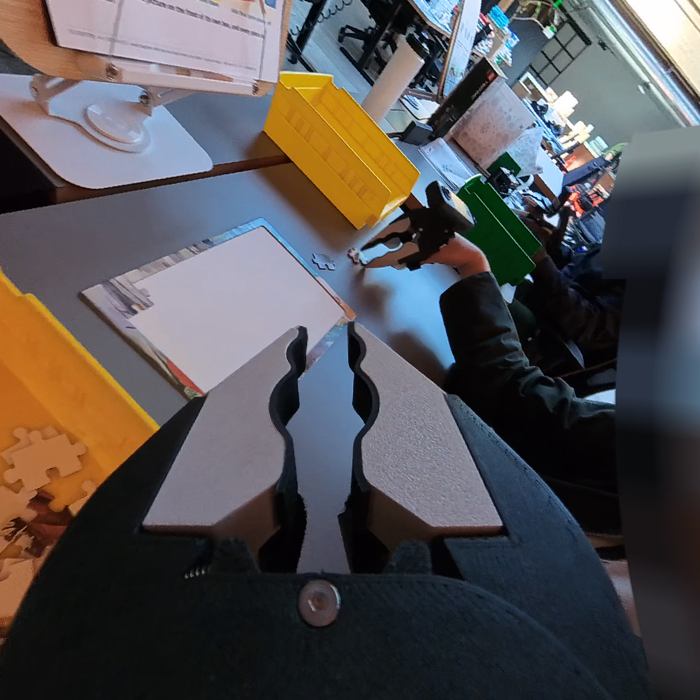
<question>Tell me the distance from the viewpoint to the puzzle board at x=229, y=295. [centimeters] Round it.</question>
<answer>Approximately 43 cm.</answer>
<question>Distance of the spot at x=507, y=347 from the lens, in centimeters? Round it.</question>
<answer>Approximately 58 cm.</answer>
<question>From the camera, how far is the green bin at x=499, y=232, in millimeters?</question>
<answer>Approximately 924 mm.</answer>
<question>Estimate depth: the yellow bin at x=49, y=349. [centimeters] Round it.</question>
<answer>Approximately 22 cm.</answer>
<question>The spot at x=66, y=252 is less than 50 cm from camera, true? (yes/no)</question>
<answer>Yes.</answer>
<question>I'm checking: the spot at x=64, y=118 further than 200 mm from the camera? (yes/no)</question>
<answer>Yes.</answer>
